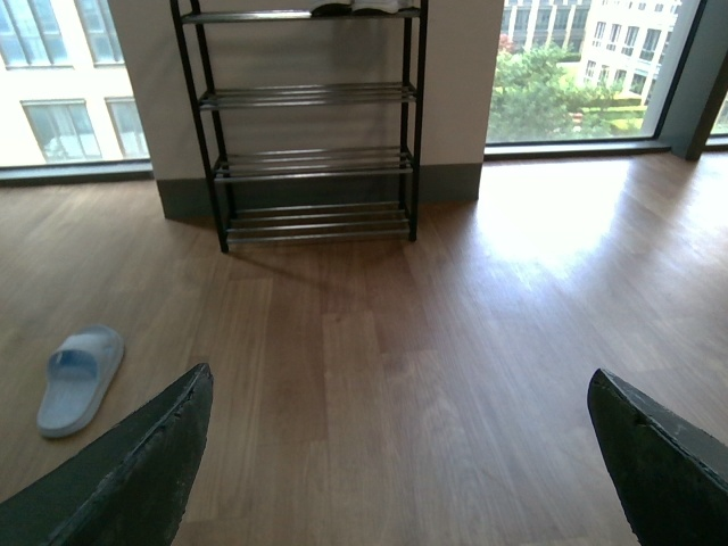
<question>farther from camera: the spot at (249, 295) than the spot at (151, 133)? (yes/no)</question>
<answer>no</answer>
<question>quick check: the spot at (523, 101) or the spot at (274, 245) closer to cam?</question>
<answer>the spot at (274, 245)</answer>
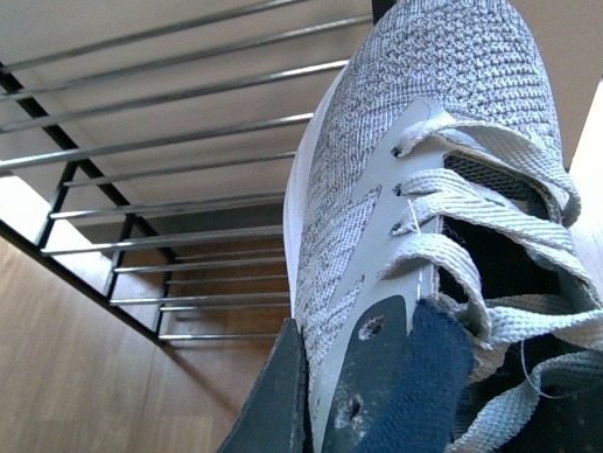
<question>farther from camera: the spot at (338, 444) than the spot at (36, 321)? (yes/no)</question>
<answer>no</answer>
<question>quick check: the spot at (335, 401) or the spot at (345, 150) closer to cam?</question>
<answer>the spot at (335, 401)</answer>
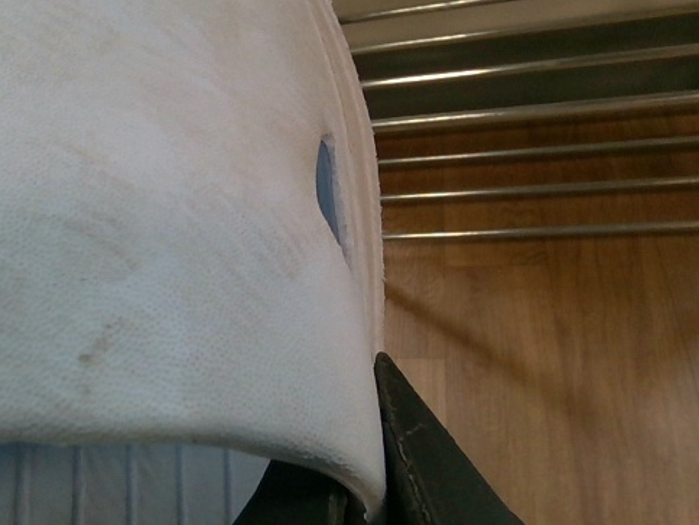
<question>farther from camera: the spot at (161, 368) than the spot at (494, 460)? (yes/no)</question>
<answer>no</answer>
<question>quick check: the spot at (552, 352) or the spot at (31, 210) closer to cam?</question>
<answer>the spot at (31, 210)</answer>
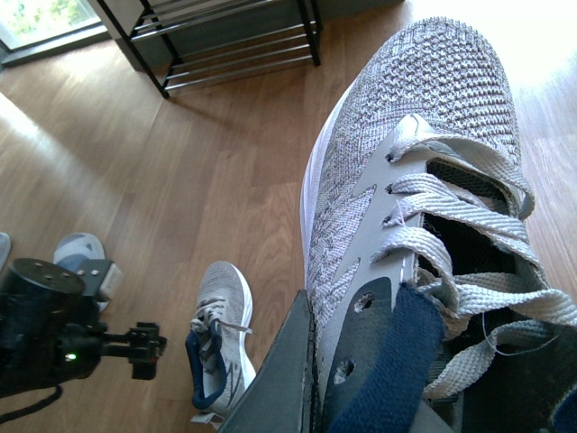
<question>farther from camera: the spot at (513, 47) than the spot at (446, 57)? (yes/no)</question>
<answer>yes</answer>
<question>quick check: the spot at (213, 194) or the spot at (421, 78) closer to cam?</question>
<answer>the spot at (421, 78)</answer>
